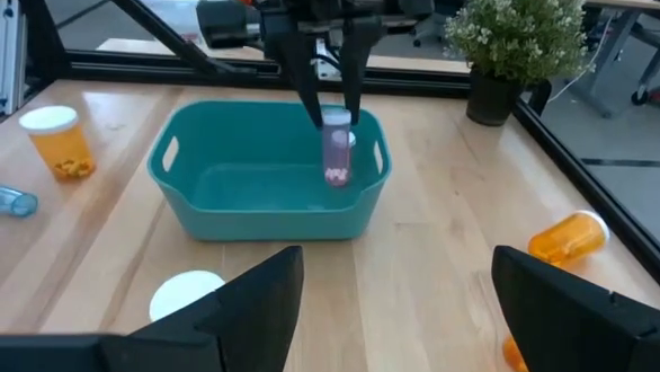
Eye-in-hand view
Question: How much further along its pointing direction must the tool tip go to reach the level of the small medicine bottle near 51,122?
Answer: Close to 25.4 centimetres.

